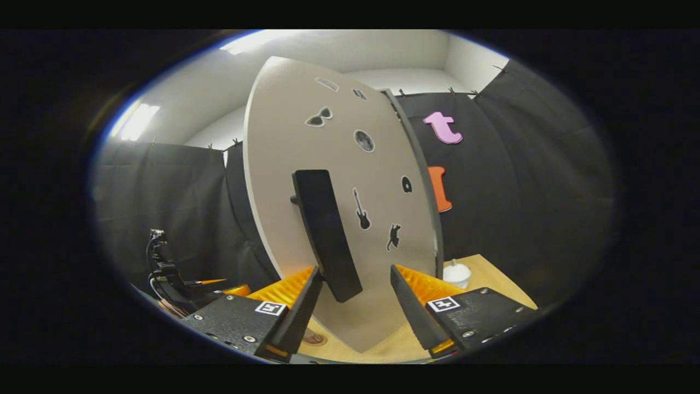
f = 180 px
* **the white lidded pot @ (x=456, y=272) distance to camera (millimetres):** 526
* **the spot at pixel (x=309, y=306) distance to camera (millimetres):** 100
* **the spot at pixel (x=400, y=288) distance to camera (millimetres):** 117
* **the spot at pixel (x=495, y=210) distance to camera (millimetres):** 742
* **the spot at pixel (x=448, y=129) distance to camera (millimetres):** 843
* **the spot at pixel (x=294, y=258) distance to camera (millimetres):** 139
